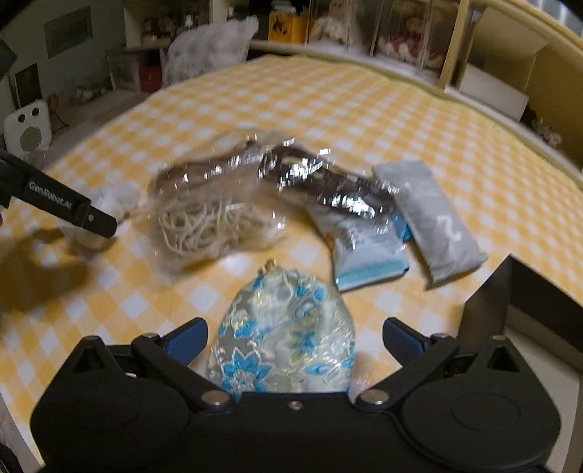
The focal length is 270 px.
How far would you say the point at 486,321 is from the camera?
0.15 m

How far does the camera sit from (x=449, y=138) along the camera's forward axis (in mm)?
351

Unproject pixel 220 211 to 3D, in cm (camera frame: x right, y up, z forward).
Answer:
(-5.7, 3.0, 19.5)

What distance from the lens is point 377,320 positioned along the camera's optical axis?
7.71 inches

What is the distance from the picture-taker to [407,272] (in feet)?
0.73

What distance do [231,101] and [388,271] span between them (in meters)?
0.33

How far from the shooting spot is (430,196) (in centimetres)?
24.5

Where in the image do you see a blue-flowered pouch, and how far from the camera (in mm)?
(284, 327), 148 mm

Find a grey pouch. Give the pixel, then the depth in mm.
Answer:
(433, 222), 226 mm

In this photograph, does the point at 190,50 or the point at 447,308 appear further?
the point at 190,50

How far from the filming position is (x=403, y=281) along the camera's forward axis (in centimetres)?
21.7

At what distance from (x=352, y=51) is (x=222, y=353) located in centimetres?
73.3

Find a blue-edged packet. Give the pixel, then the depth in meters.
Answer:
(368, 258), 0.206 meters

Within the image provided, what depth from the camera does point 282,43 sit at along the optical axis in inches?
23.44

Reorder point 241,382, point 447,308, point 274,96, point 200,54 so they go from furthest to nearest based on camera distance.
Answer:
1. point 200,54
2. point 274,96
3. point 447,308
4. point 241,382

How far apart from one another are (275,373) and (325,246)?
0.12 metres

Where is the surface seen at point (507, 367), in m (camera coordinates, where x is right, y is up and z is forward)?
(0.071, -0.039, 0.065)

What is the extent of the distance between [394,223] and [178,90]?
16.15 inches

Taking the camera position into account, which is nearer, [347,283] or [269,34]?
[347,283]

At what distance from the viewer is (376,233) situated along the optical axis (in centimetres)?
21.6
